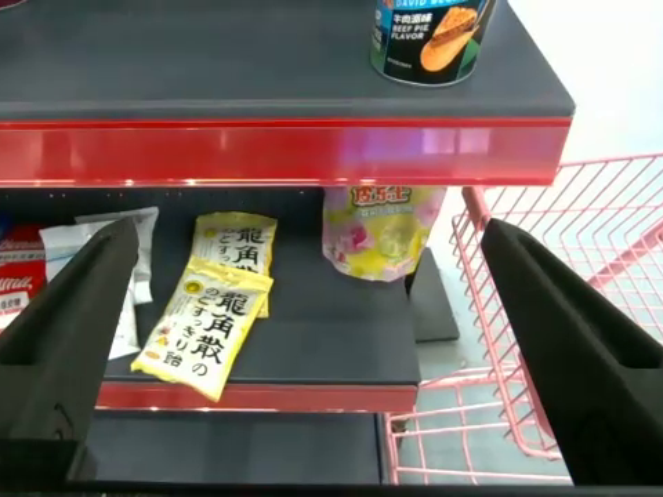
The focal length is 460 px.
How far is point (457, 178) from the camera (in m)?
0.271
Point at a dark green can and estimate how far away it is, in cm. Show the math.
Location: (427, 33)
Edges: (372, 43), (481, 43)
Apparent size = 481 - 372 = 109 px
Real size ≈ 6.0 cm
Depth = focal length · real size / apparent size = 460 · 6.0 / 109 = 25.3 cm
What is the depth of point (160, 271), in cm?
70.1
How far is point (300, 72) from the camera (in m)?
0.279
